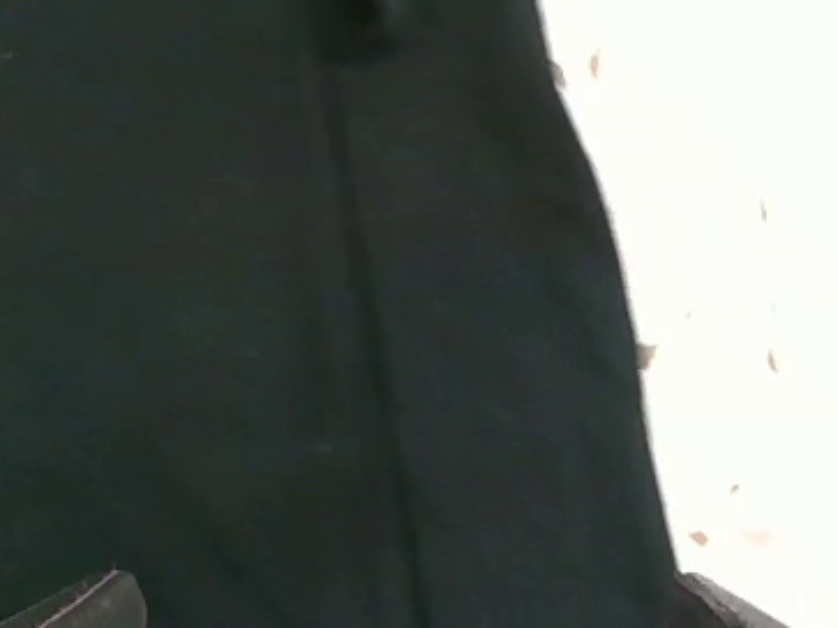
[INFO] the cloth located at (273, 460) left-right relation to gripper: left
